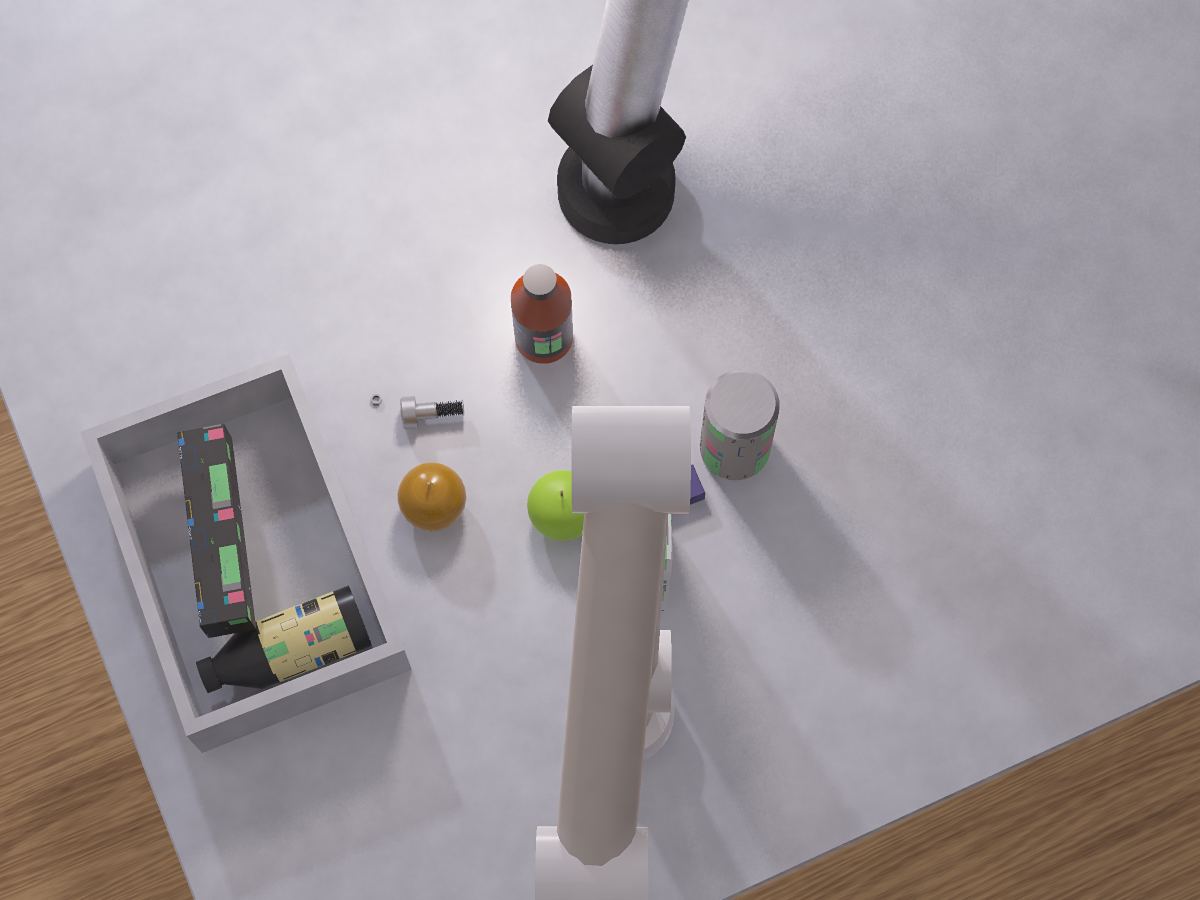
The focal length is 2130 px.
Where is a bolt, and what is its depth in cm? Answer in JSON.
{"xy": [426, 410], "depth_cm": 198.3}
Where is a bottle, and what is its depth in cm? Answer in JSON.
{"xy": [288, 643], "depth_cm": 187.2}
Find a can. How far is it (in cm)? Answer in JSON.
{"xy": [738, 424], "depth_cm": 187.2}
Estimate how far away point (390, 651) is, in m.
1.854
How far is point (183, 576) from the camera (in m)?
1.952
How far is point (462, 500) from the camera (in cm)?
193.6
